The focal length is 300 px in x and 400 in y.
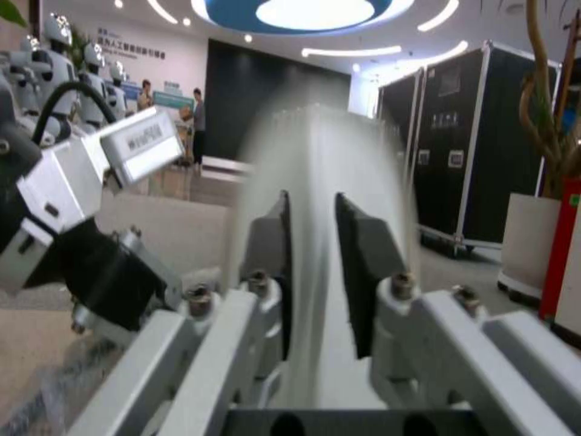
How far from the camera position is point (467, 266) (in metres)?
2.218

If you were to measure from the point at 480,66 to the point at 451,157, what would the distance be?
556 mm

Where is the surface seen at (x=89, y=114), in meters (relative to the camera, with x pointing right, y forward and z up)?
(-1.855, 2.645, 0.719)

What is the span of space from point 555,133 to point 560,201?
38.3cm

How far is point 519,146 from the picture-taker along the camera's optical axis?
2.394 metres

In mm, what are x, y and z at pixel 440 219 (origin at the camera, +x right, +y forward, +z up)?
(1315, 2533, -9)

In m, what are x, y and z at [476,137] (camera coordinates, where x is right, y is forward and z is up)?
(1.462, 2.265, 0.479)

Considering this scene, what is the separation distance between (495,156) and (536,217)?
2.863 feet

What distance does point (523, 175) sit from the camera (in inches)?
97.09

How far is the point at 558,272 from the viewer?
142.4 cm

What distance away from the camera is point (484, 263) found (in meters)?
2.369

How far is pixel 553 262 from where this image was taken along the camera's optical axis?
1.448 m

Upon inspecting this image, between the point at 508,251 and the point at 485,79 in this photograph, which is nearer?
the point at 508,251

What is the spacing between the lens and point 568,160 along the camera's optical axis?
1.603 metres

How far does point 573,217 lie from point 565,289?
0.935 feet

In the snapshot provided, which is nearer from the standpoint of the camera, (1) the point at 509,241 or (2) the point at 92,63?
(1) the point at 509,241

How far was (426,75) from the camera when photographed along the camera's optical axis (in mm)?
2706

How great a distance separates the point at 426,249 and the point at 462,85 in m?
1.070

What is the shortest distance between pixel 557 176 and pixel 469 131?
721 mm

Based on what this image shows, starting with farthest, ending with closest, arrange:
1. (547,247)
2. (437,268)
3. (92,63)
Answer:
(92,63)
(437,268)
(547,247)

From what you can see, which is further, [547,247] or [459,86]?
[459,86]

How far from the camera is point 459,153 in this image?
2.369 m

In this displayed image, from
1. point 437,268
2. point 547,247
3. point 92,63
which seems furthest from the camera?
point 92,63
